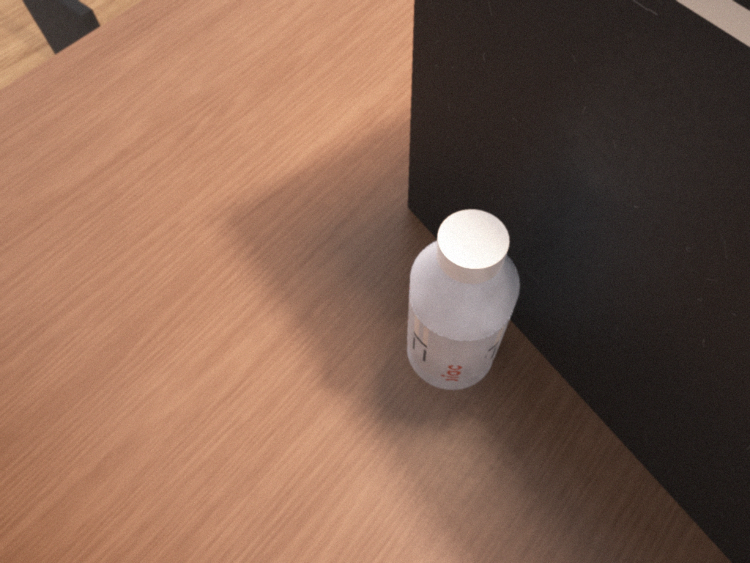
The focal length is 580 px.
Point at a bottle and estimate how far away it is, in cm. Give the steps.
Position in the image: (461, 300)
Edges: (410, 280), (510, 318)
Size in the image = √((510 − 410)² + (318 − 280)²) = 107 px
Real size ≈ 4.9 cm
Depth = focal length × real size ÷ size in the image = 580 × 4.9 ÷ 107 = 26.6 cm
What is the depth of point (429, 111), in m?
0.305
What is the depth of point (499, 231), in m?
0.246
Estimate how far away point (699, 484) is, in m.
0.274
